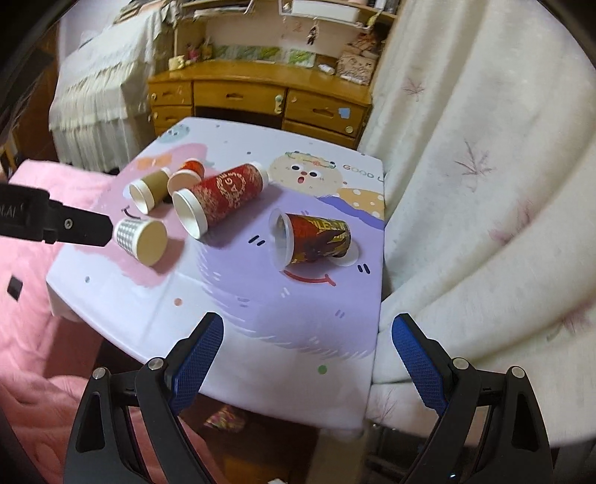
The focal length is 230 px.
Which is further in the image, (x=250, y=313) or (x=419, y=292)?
(x=250, y=313)

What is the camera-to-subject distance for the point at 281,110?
117.5 centimetres

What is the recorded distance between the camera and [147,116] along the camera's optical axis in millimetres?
1252

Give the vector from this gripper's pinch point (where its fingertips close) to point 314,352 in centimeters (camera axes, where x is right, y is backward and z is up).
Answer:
(1.0, -25.3, -14.1)

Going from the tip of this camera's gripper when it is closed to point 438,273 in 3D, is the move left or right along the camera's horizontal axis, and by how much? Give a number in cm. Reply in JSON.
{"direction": "right", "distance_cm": 18.4}

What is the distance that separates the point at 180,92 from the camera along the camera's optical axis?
1.093m

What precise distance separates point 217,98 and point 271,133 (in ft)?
2.576

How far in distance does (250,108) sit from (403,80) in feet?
3.144

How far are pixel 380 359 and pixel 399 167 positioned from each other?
1.792ft

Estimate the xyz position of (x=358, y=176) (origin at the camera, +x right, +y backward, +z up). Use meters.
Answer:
(0.163, -0.707, 0.249)

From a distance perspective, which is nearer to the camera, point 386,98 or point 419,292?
point 419,292

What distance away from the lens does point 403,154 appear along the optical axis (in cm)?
60.6

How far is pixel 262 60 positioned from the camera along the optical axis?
58.43 inches

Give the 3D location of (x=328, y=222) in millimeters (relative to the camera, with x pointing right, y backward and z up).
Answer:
(41, -454, 61)

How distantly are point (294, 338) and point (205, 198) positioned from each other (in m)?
0.320

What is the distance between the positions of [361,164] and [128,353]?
0.870 metres

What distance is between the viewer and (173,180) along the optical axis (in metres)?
0.465

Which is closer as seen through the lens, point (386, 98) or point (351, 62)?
point (386, 98)

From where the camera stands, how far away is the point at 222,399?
308 mm

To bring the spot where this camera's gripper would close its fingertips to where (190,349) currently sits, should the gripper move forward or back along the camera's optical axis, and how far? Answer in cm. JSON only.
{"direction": "back", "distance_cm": 4.6}

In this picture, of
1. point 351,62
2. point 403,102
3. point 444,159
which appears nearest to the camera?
point 444,159

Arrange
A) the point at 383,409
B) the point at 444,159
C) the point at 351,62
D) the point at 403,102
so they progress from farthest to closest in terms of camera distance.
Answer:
the point at 351,62
the point at 403,102
the point at 444,159
the point at 383,409

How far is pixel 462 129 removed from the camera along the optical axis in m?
0.276

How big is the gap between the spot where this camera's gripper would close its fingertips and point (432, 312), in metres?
0.211

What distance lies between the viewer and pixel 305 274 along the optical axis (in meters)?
0.469

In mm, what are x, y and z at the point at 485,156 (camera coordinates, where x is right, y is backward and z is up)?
(259, -235, 140)

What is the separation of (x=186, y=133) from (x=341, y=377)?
942 millimetres
